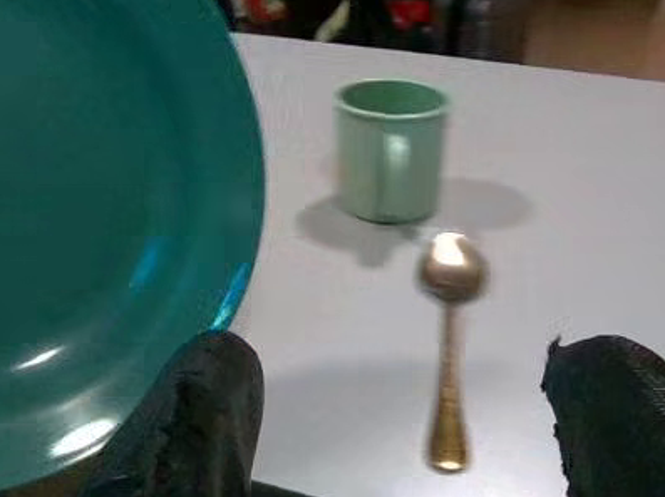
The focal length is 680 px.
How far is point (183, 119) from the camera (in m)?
0.24
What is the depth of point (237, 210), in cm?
25.5
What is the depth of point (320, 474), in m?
0.29
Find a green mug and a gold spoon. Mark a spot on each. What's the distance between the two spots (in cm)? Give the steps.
Green mug: at (394, 149), depth ≈ 43.7 cm
Gold spoon: at (448, 360), depth ≈ 35.5 cm
Gap across the image ≈ 13.3 cm
Depth gap = 43.7 - 35.5 = 8.2 cm
Total distance = √(gap across the image² + depth gap²) = √(13.3² + 8.2²) = 15.6 cm
